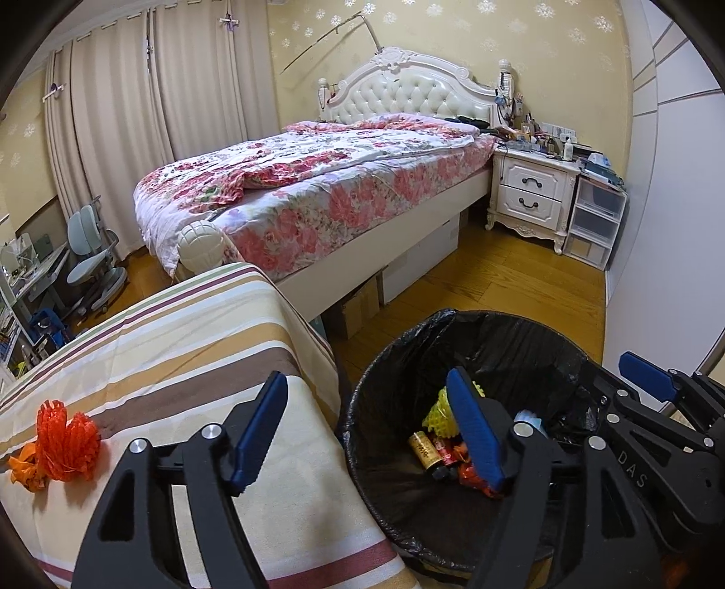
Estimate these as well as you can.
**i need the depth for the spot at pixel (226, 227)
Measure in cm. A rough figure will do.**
Approximately 50 cm.

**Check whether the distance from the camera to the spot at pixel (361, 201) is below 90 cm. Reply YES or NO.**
YES

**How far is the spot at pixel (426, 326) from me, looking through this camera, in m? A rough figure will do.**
I'd say 0.29 m.

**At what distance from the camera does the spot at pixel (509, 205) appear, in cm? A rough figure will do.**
Depth: 145 cm.

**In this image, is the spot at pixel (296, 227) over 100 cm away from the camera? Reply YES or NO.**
NO

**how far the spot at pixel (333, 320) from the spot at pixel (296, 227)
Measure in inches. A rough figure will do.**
About 17 in apart.

